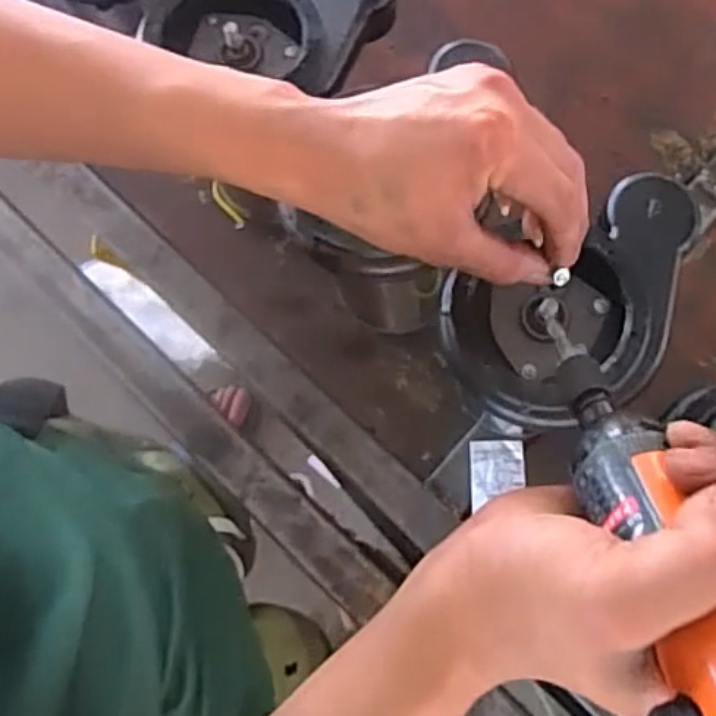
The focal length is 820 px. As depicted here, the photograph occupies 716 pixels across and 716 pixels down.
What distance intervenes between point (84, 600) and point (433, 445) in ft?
0.936

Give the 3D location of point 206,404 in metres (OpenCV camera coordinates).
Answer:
(-0.107, 0.029, 0.633)

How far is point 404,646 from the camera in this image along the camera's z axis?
0.281m

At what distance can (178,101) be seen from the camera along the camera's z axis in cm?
32.1

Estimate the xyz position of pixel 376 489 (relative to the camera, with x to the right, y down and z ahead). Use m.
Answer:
(0.018, 0.092, 0.616)

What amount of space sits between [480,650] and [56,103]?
0.818 ft

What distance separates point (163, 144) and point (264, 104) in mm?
43

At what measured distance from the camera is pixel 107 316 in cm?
66.9

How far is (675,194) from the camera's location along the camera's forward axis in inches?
17.64

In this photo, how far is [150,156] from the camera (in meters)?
0.337

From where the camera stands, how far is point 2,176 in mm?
696

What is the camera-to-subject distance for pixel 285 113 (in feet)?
1.059

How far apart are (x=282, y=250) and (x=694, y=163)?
34.9 cm

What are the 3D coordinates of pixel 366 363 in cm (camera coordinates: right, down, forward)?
(1.0, 0.0, 62.9)

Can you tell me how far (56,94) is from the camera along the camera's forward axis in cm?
31.9

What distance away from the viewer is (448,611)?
26.9 cm
